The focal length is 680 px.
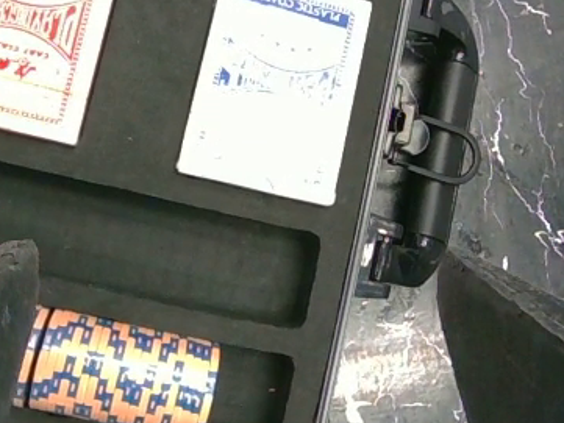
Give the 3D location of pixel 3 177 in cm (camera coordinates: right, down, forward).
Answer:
(-11.8, -1.5, 28.0)

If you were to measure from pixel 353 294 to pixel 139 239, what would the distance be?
0.310ft

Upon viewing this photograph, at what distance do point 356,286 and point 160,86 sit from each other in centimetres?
11.7

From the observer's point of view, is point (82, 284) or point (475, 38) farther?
point (475, 38)

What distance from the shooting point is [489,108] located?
1.191ft

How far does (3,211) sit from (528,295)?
231 millimetres

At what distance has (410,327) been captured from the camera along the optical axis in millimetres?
350

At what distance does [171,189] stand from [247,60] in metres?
0.06

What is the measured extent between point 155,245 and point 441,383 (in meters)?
0.17

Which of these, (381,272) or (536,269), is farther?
(536,269)

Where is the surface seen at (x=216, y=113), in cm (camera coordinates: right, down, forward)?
(-2.7, -4.0, 27.3)

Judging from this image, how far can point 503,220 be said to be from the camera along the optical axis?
36.3cm

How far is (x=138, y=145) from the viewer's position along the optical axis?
0.27 meters

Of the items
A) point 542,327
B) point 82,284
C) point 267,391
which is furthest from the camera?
point 267,391

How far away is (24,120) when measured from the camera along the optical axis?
0.26m

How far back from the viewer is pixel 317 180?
0.28m

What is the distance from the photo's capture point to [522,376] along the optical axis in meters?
0.11

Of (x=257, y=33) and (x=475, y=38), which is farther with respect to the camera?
(x=475, y=38)

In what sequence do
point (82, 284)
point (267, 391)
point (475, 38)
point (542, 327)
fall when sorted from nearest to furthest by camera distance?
point (542, 327) < point (82, 284) < point (267, 391) < point (475, 38)

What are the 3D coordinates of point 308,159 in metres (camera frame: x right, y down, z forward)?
(0.011, -0.022, 0.280)

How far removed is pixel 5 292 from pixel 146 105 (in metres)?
0.15

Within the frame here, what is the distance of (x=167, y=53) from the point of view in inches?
10.78

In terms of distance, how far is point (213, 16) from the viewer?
0.912ft
